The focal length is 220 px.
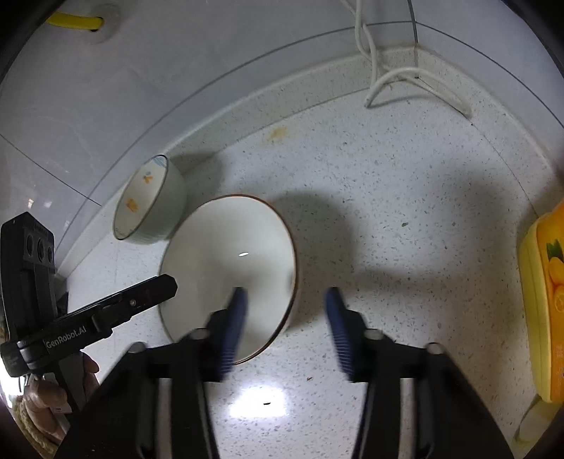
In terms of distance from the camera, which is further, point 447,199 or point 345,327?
point 447,199

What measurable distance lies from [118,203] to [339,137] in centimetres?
27.6

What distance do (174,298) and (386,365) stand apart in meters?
0.14

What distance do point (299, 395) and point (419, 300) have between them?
0.351ft

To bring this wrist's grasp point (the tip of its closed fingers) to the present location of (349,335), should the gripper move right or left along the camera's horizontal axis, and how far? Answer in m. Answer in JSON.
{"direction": "right", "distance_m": 0.027}

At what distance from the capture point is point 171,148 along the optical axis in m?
0.25

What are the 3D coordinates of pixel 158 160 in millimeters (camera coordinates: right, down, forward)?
(-158, -97, 228)

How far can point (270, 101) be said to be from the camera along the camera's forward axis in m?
0.22

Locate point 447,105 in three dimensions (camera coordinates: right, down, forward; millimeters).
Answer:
(187, -150, 157)

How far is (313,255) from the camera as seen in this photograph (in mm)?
164

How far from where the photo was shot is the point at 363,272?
0.472ft

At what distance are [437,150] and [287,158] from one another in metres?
0.15

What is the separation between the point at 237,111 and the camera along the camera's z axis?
224mm

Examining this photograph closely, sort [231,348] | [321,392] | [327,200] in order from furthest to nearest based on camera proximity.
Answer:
[327,200] > [321,392] > [231,348]

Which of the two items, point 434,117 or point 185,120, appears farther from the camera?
point 185,120

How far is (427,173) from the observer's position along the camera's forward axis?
0.483 ft

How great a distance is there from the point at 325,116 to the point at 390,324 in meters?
0.22

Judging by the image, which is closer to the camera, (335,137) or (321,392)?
(321,392)

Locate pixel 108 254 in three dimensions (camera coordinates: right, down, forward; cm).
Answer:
(-34.3, 3.3, 32.0)

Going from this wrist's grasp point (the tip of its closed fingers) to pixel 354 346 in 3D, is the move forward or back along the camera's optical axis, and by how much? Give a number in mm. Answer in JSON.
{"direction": "back", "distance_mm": 53}

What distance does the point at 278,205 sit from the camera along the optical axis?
19.3cm

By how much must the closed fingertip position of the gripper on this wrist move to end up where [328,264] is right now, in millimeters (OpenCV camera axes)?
(32, -17, 27)

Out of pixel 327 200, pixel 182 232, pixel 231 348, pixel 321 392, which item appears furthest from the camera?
pixel 327 200

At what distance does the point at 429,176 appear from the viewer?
0.479ft

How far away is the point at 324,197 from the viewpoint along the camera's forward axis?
17.8 centimetres

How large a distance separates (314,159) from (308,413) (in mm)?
218

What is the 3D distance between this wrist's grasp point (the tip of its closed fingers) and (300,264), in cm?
4.2
